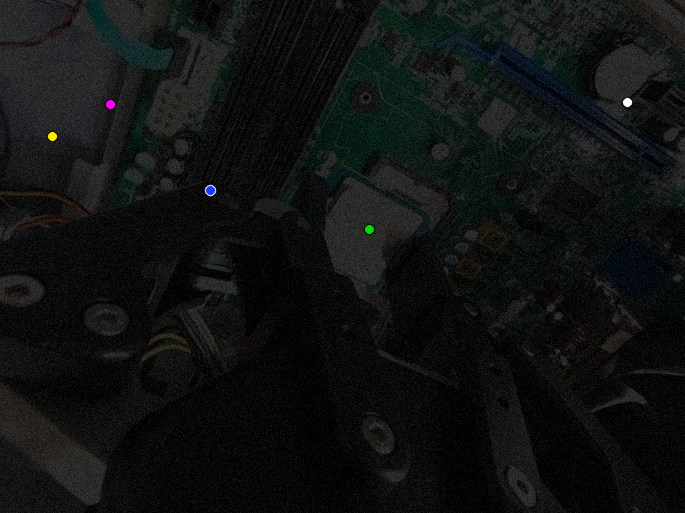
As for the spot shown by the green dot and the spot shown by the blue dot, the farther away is the spot shown by the green dot.
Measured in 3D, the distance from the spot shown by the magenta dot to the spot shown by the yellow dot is 3.5 cm.
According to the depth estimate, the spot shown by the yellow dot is 19.6 cm from the camera.
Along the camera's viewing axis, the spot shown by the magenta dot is 18.9 cm out.
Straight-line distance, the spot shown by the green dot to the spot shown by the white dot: 11.9 cm.
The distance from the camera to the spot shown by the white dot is 16.8 cm.
